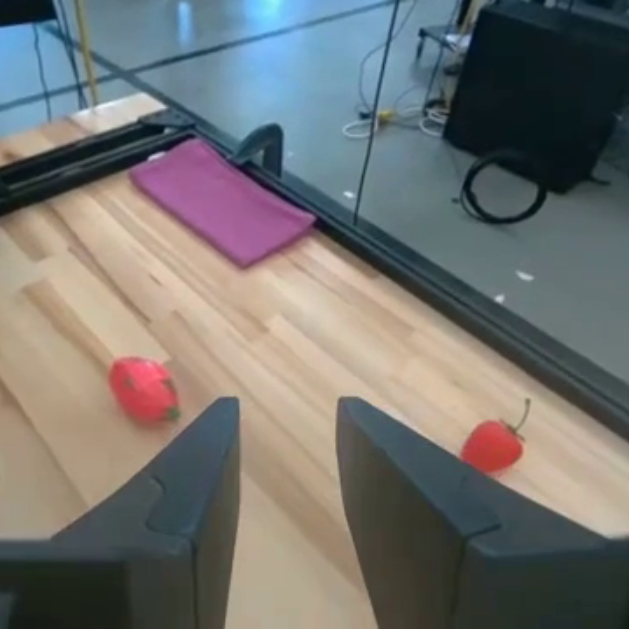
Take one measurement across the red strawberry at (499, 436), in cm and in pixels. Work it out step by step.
True span ~ 3.6 cm
Endpoints: (491, 421), (513, 463)
Apparent span = sqrt((513 - 491)**2 + (463 - 421)**2) = 47 px
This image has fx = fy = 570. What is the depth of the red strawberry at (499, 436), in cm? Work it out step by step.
Depth = focal length * true span / apparent span = 570 * 3.6 / 47 = 43.7 cm
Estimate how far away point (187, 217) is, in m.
0.678
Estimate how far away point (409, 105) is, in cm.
280.6
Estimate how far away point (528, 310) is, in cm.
184.9
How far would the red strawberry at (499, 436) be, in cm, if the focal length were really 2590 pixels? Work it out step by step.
Depth = focal length * true span / apparent span = 2590 * 3.6 / 47 = 198.4 cm
